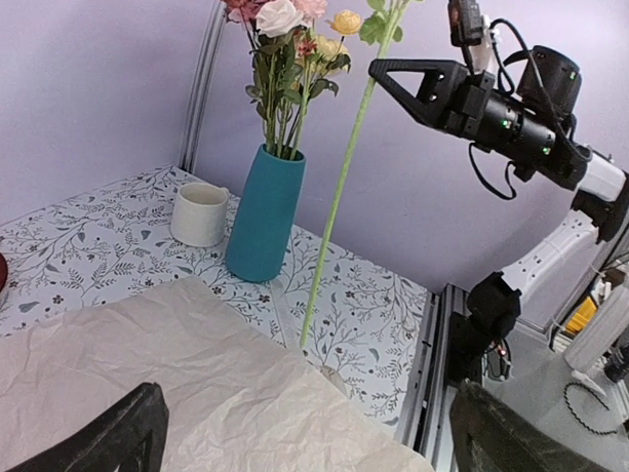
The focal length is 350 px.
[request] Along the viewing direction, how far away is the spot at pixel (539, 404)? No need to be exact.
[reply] 49 cm.
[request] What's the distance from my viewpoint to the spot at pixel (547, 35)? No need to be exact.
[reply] 49 cm.
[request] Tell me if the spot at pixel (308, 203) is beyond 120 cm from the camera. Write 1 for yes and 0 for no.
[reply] 0
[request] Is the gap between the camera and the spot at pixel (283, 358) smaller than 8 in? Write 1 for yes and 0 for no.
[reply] 0
